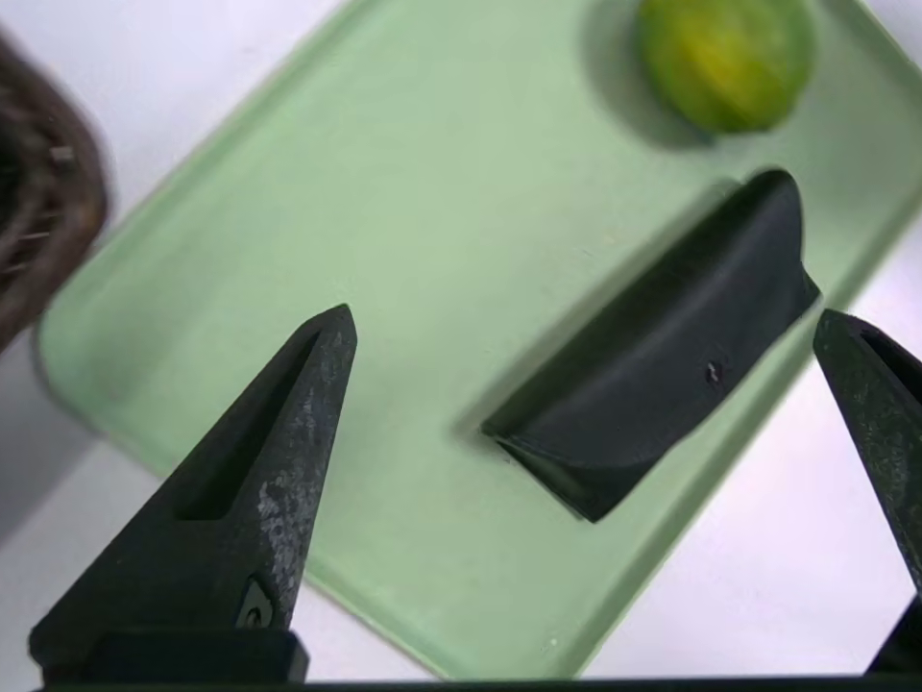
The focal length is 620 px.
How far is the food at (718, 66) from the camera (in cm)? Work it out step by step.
Physical size ~ 6.9 cm
Endpoints: (647, 66), (812, 66)
Size in the image = 812 - 647 = 165 px
Depth = focal length * physical size / size in the image = 620 * 6.9 / 165 = 25.9 cm
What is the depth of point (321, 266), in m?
0.27
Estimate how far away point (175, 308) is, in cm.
25.6
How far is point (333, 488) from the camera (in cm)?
26.8
